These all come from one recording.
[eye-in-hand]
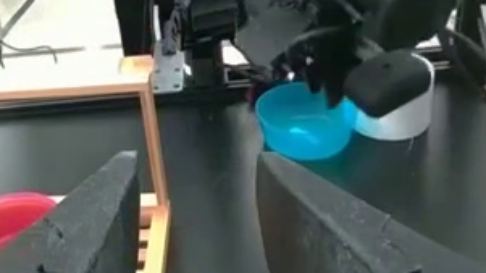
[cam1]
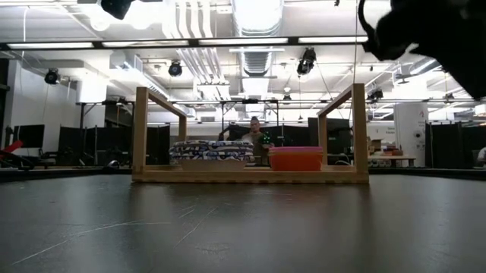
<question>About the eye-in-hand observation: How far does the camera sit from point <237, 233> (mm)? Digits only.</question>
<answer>539</answer>
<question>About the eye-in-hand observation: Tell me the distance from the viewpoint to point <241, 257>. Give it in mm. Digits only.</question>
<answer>513</answer>
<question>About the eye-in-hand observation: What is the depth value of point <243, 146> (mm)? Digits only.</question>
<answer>662</answer>
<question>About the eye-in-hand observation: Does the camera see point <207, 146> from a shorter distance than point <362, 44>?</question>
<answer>no</answer>
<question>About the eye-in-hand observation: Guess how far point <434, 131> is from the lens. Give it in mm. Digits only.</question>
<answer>677</answer>
